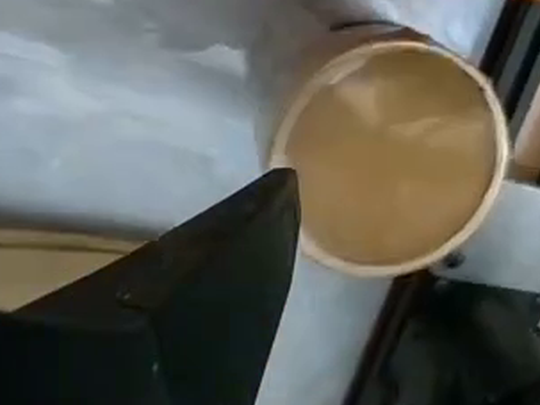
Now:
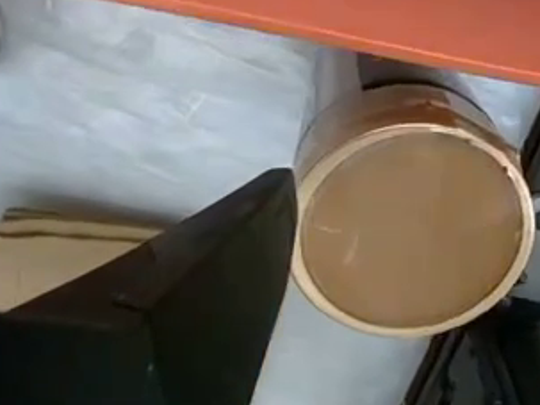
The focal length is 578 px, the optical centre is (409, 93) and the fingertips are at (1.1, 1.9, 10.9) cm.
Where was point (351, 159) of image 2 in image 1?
[319, 94]
